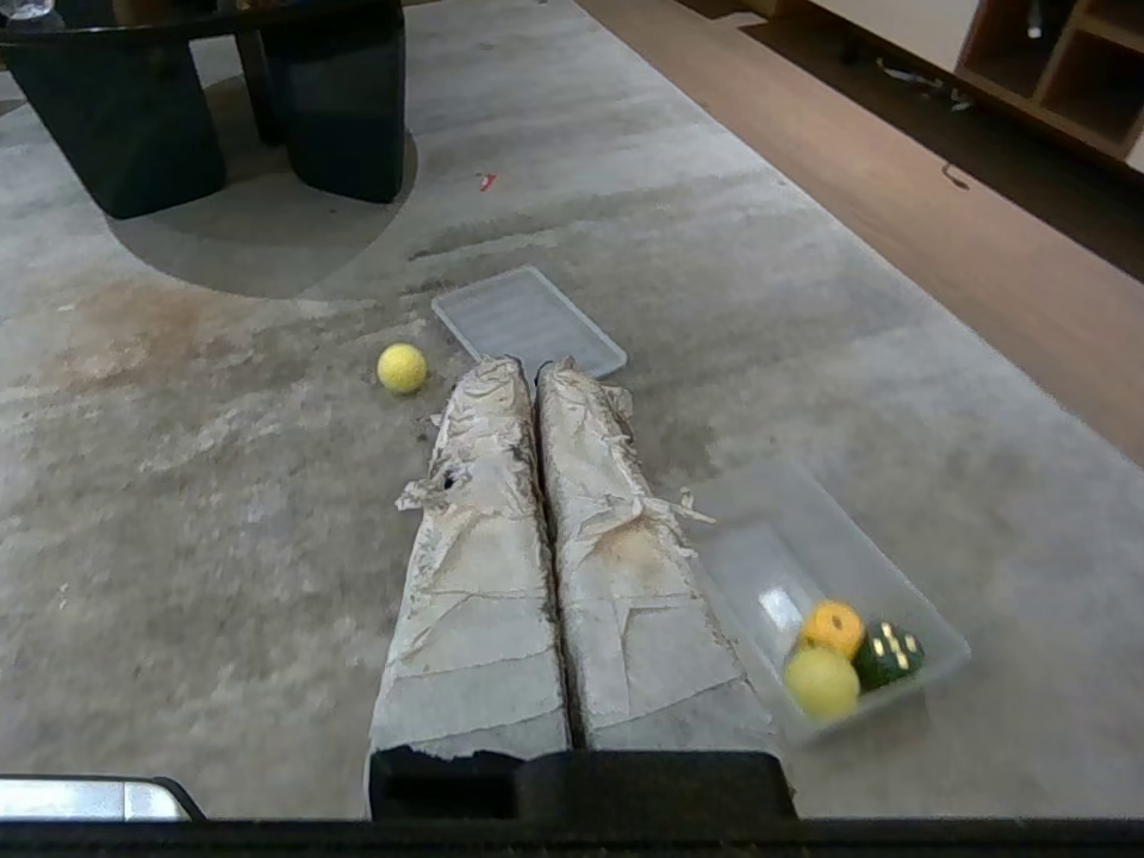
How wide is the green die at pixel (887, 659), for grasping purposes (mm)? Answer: About 62 mm
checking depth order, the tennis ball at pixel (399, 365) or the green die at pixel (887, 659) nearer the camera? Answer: The green die
